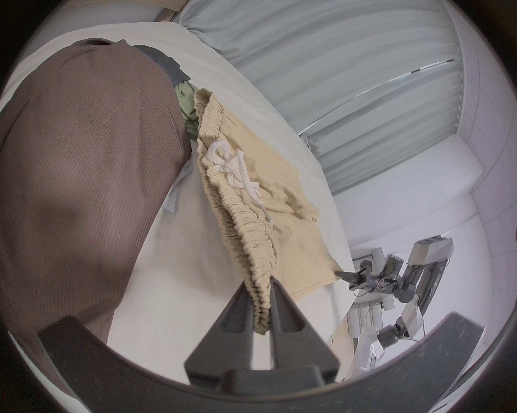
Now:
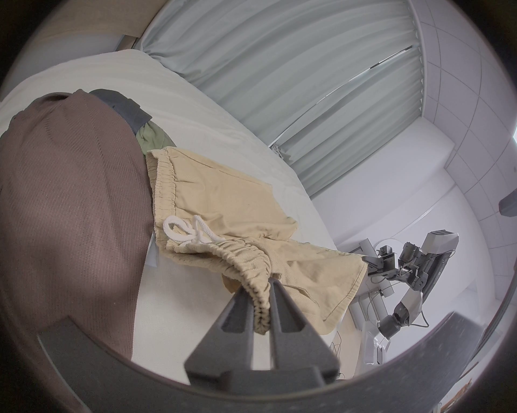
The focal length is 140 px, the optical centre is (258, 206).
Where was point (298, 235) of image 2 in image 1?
[317, 223]
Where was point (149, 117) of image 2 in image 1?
[188, 78]
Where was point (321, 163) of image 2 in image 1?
[348, 161]
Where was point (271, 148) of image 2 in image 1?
[300, 137]
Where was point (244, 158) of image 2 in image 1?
[274, 137]
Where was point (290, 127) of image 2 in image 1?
[323, 118]
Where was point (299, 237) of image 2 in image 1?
[318, 226]
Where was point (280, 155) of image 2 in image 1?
[308, 145]
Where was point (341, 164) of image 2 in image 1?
[368, 166]
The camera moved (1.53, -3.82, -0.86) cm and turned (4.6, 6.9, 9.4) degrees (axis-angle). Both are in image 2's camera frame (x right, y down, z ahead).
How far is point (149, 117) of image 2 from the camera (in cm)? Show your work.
In image 1: (188, 78)
Lens distortion: too large to triangulate
Depth by eye ≈ 21.8 cm
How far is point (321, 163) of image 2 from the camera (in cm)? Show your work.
In image 1: (348, 161)
Lens distortion: too large to triangulate
Depth by eye ≈ 175.9 cm
